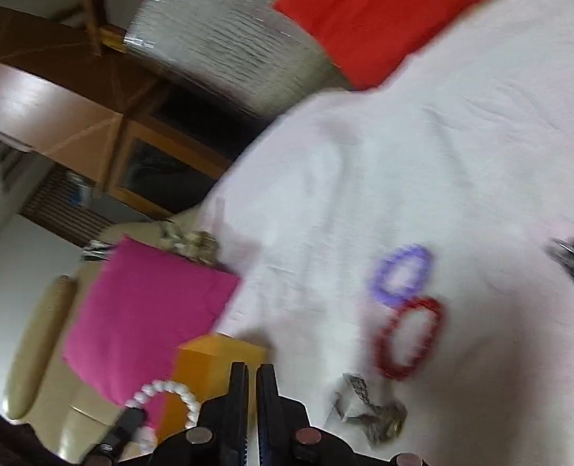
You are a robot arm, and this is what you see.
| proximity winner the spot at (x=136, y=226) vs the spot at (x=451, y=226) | the spot at (x=451, y=226) |
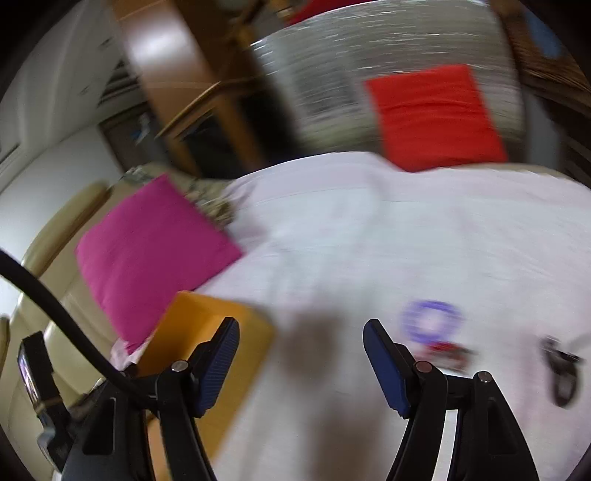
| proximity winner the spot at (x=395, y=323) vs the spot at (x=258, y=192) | the spot at (x=395, y=323) |
